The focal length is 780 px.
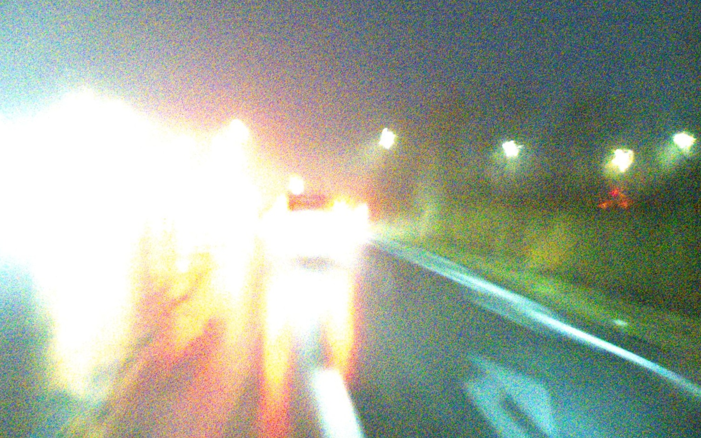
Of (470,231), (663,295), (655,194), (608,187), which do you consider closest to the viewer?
(663,295)

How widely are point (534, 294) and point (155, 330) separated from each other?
642 cm

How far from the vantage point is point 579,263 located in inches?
736

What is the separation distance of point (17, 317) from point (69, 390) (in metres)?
3.94

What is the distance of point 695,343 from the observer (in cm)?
825

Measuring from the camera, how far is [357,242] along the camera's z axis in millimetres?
15722

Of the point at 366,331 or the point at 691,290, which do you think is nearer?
the point at 366,331

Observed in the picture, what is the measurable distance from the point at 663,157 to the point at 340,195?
6.46m

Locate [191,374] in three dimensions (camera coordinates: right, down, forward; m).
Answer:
(-1.36, 1.26, 6.72)

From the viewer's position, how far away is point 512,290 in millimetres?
11772

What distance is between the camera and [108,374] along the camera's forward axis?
6.62 m

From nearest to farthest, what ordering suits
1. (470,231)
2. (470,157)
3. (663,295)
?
1. (663,295)
2. (470,231)
3. (470,157)

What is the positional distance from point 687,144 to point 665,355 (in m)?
8.93

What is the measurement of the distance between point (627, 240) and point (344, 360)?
10.8 m

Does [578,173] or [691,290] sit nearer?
[691,290]

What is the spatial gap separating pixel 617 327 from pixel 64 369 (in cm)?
632

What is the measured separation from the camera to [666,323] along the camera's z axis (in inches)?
382

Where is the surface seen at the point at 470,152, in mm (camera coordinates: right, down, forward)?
(4647, -2450, 30154)

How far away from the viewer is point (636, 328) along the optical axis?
9188 millimetres

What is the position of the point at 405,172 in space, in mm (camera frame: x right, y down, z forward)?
(2865, -2309, 40704)

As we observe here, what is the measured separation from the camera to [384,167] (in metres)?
42.4

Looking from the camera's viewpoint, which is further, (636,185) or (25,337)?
(636,185)

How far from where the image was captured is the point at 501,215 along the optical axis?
24818 millimetres
